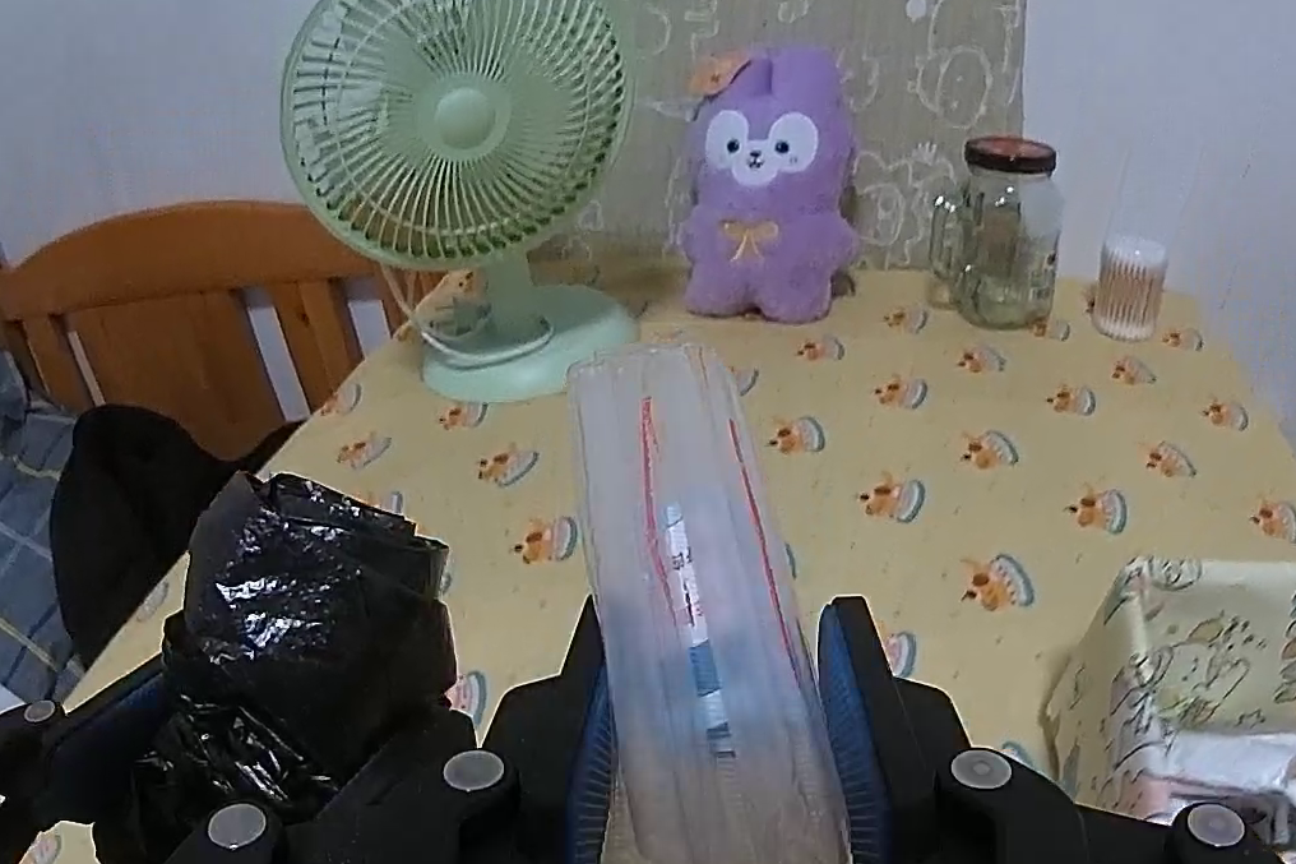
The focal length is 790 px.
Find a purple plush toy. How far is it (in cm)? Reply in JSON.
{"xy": [767, 238], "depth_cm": 58.5}
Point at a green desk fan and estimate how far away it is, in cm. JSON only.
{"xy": [456, 88], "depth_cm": 39.0}
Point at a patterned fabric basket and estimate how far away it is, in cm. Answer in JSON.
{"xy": [1221, 647], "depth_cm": 22.8}
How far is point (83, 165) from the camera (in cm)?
74.2
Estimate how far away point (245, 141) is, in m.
0.706
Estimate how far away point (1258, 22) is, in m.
0.507
